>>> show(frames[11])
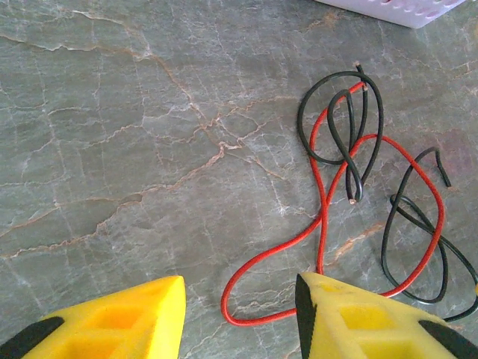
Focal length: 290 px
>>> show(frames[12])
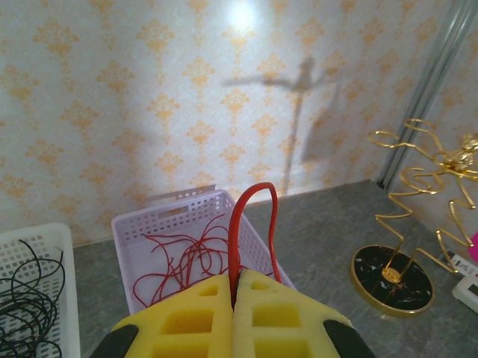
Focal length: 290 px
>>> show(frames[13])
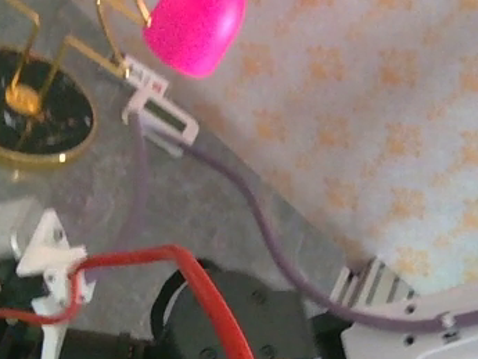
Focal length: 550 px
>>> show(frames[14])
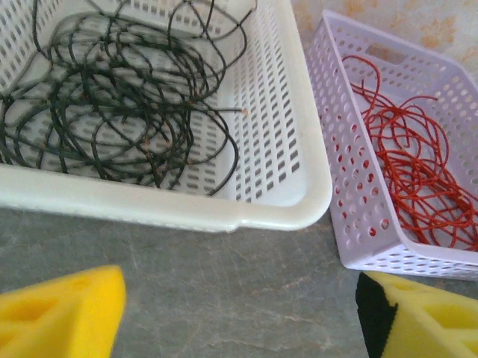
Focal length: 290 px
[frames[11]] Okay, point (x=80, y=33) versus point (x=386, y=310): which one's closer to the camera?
point (x=386, y=310)
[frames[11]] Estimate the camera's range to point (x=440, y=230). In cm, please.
23.1
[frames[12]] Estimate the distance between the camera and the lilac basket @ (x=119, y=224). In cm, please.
59.1
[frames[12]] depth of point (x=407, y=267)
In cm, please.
54.8
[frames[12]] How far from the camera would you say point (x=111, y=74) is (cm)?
48.2
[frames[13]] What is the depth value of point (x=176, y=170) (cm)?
66.8
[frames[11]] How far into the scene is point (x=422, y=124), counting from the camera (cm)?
26.2
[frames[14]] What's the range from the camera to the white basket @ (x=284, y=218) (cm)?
15.5
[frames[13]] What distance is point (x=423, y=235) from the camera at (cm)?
74.5
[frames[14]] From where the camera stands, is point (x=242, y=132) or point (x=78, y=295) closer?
point (x=78, y=295)
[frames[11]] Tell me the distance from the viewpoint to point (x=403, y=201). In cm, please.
23.0
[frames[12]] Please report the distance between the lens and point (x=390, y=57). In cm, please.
64.4
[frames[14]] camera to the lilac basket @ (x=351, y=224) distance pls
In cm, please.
26.7
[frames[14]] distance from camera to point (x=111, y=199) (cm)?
12.9
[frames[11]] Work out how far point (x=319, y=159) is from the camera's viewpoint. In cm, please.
19.8
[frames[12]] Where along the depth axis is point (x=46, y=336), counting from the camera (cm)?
47.5
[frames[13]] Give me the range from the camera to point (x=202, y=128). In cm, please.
74.1
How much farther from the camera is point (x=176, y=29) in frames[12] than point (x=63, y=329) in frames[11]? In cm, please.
41.2
